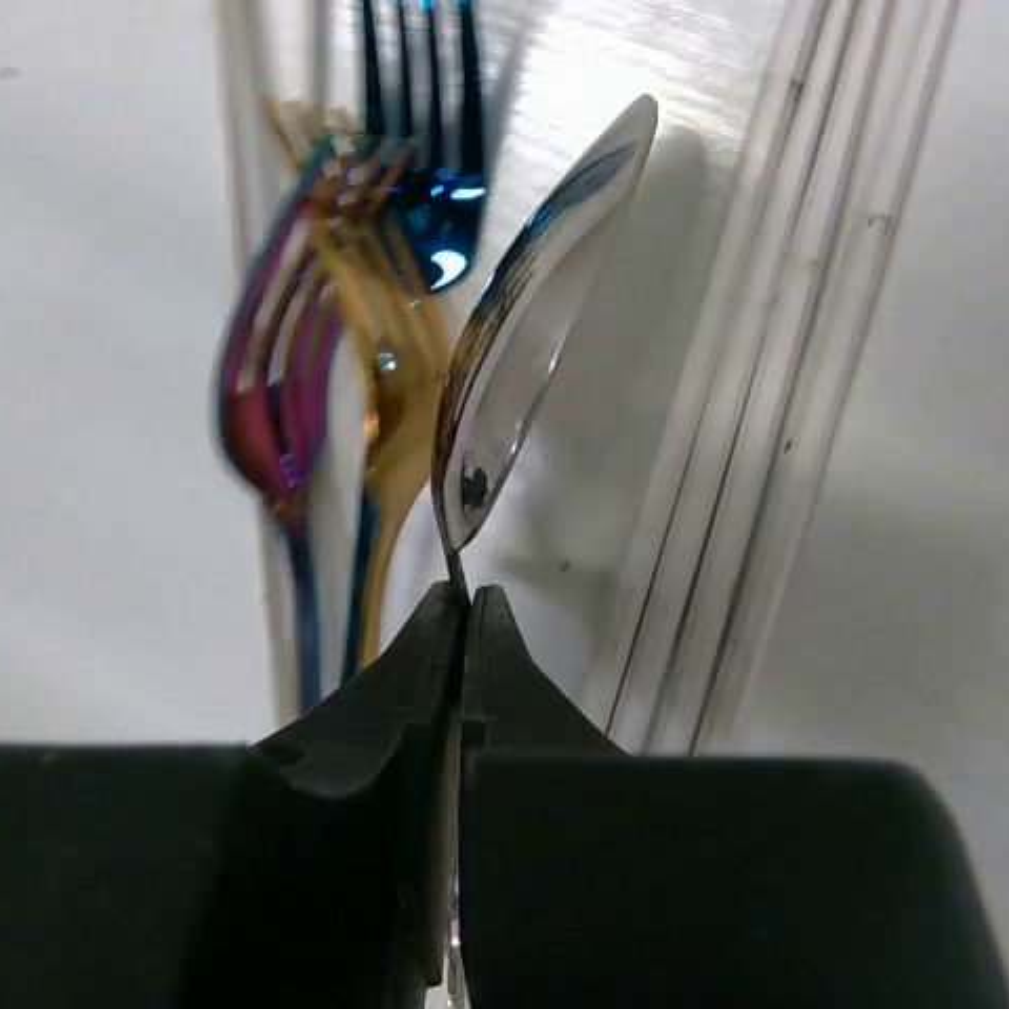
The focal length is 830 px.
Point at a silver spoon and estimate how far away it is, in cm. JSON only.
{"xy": [539, 289], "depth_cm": 11.9}
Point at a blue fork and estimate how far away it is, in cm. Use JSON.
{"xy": [442, 194], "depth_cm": 13.9}
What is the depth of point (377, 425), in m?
0.14
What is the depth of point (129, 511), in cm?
18.8
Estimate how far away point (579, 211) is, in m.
0.12
